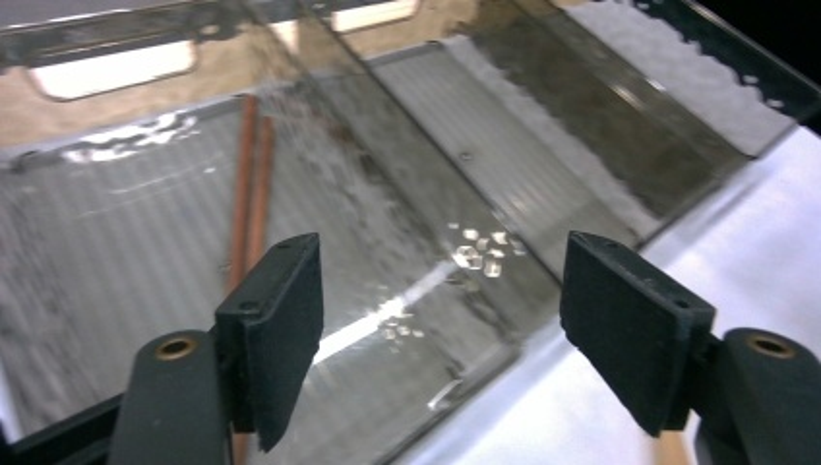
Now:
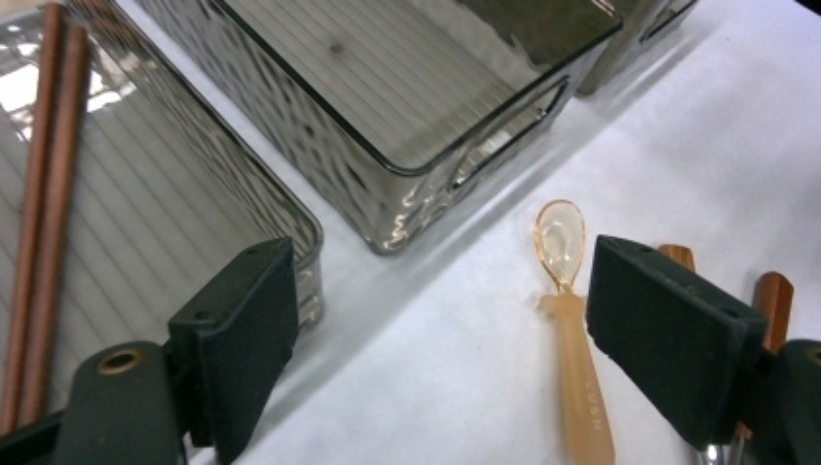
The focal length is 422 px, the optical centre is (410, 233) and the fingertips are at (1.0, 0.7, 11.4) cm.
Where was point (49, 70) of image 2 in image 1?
[245, 152]
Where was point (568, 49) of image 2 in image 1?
[668, 189]
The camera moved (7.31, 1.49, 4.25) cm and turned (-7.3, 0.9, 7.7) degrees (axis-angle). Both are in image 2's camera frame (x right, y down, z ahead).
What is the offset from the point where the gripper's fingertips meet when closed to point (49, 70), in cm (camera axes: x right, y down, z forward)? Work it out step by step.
Match in image 1: (245, 152)
Lens distortion: small
Without the rotation = (245, 152) rotated by (7.3, -0.9, -7.7) degrees = (219, 119)
Shift in x = 219 - 49 = 170 px
Pixels from centre = 219 - 410 = -191 px
Depth = (focal length × move right - pixels from centre × move ahead) / shift = (422 × 7.31 - (-191) × 4.25) / 170 = (3084.82 - (-811.75)) / 170 = 3896.57 / 170 = 22.9 cm
Right of the camera ≈ -19.8 cm
Down from the camera ≈ -8.9 cm
Offset = (right, down, depth) - fingertips = (-19.8, -8.9, 22.9) - (1.0, 0.7, 11.4) = (-20.8, -9.6, 11.5) cm
Between the fingers? no
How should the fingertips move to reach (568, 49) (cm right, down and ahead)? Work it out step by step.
Match in image 1: (668, 189)
Lens distortion: small
Without the rotation = (668, 189) rotated by (7.3, -0.9, -7.7) degrees = (654, 100)
Shift in x = 654 - 568 = 86 px
Pixels from centre = 654 - 410 = 244 px
Depth = (focal length × move right - pixels from centre × move ahead) / shift = (422 × 7.31 - 244 × 4.25) / 86 = (3084.82 - 1037) / 86 = 2047.82 / 86 = 23.8 cm
Right of the camera = (x - centre x) × depth / focal length = (568 - 410) × 23.8 / 422 = 8.9 cm
Down from the camera = (y - centre y) × depth / focal length = (49 - 233) × 23.8 / 422 = -10.4 cm
Offset = (right, down, depth) - fingertips = (8.9, -10.4, 23.8) - (1.0, 0.7, 11.4) = (7.9, -11.1, 12.4) cm
Between the fingers? no
